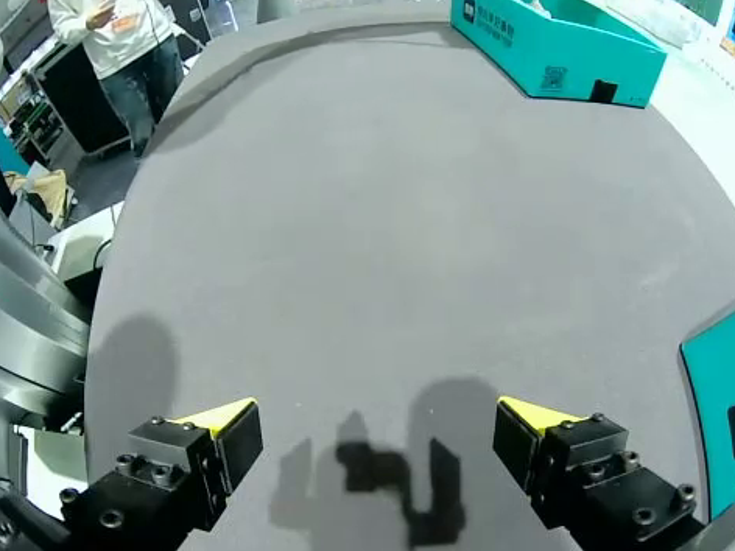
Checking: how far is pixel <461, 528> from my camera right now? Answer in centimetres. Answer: Roughly 17.5 centimetres from the viewpoint.
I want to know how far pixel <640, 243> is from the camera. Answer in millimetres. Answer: It's about 270 millimetres away.
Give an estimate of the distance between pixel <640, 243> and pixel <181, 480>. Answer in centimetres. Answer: Looks like 41.2 centimetres.
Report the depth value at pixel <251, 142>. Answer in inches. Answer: 15.6 inches or so.
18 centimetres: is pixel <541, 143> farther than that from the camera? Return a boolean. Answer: true
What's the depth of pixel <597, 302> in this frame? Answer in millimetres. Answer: About 246 millimetres.
